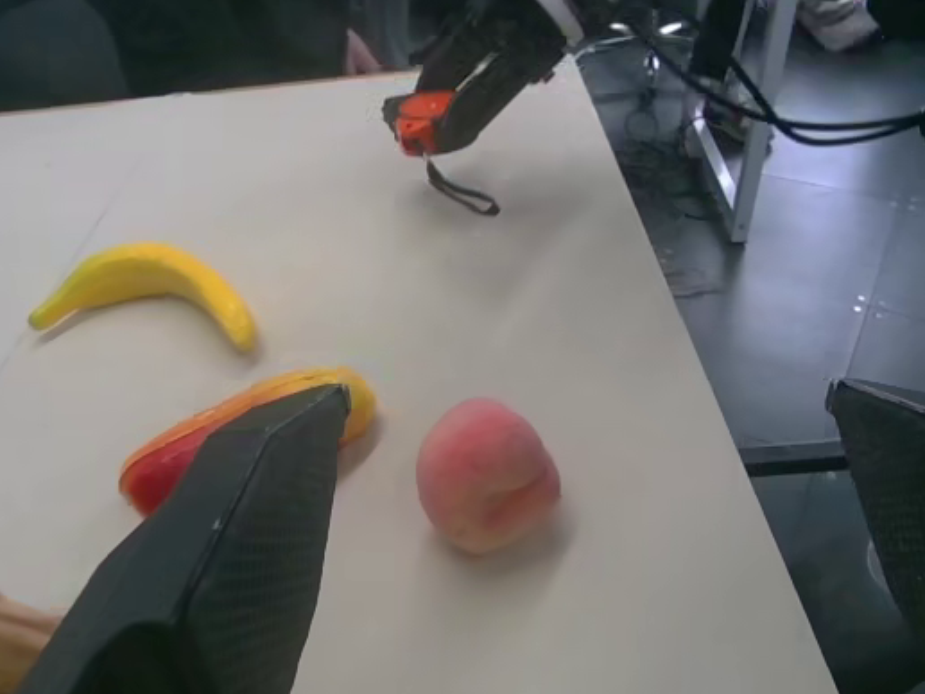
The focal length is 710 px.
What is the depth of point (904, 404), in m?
0.082
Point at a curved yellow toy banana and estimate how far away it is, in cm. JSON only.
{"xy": [128, 271], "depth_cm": 44.5}
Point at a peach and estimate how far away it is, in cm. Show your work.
Position in the image: (486, 472)
Endpoints: (448, 412), (517, 538)
Span in the image = √((517 − 448)² + (538 − 412)²) = 144 px
Actual span ≈ 5.6 cm
Depth = focal length × actual span ÷ span in the image = 710 × 5.6 ÷ 144 = 27.6 cm
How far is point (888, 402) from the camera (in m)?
0.085
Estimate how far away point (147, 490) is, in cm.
29.2
